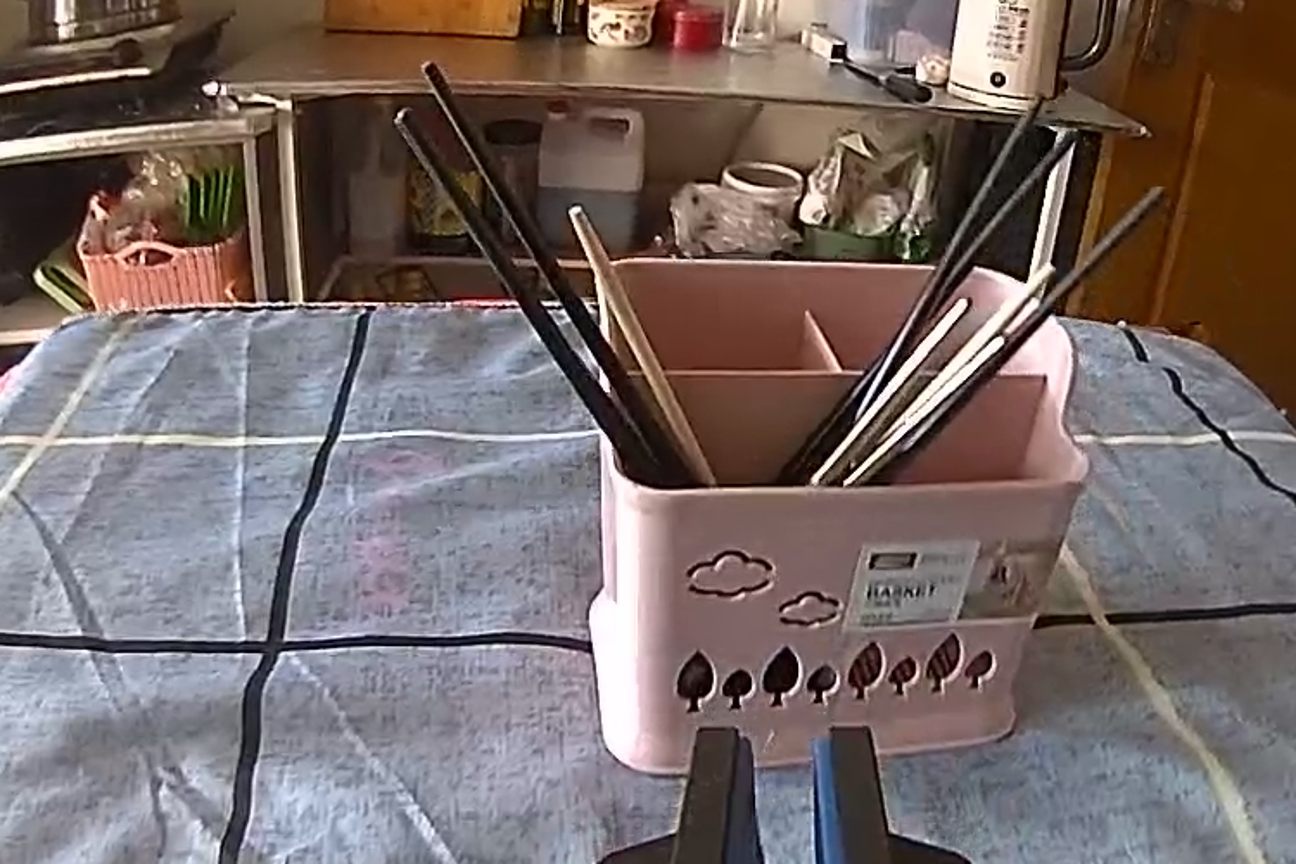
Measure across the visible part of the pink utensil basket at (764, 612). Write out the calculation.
Actual size ≈ 14.3 cm
Edges: (602, 515), (1066, 524)
Size in the image = √((1066 − 602)² + (524 − 515)²) = 464 px
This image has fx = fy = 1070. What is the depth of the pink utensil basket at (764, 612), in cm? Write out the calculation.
Distance = focal length × actual size / size in the image = 1070 × 14.3 / 464 = 33.0 cm
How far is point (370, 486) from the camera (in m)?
0.453
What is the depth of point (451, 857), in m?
0.295
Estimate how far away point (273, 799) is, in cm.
30.0
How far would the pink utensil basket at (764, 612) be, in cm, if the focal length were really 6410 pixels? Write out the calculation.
Distance = focal length × actual size / size in the image = 6410 × 14.3 / 464 = 197.5 cm
